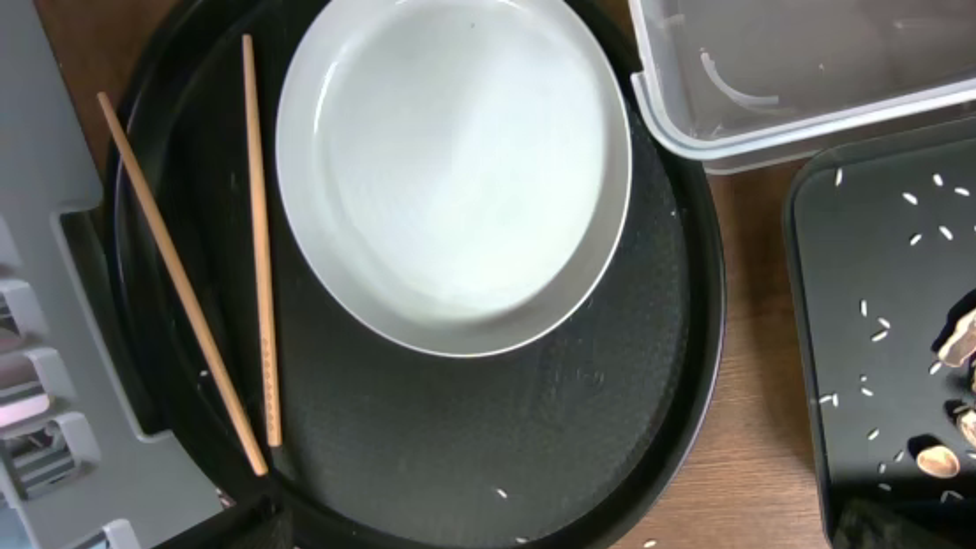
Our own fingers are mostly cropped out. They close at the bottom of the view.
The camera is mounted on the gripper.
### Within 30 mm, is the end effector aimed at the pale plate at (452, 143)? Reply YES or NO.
NO.

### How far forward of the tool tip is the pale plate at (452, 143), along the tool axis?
Still 23.0 cm.

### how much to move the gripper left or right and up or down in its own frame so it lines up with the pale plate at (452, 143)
Go 5.6 cm left and 3.0 cm up.

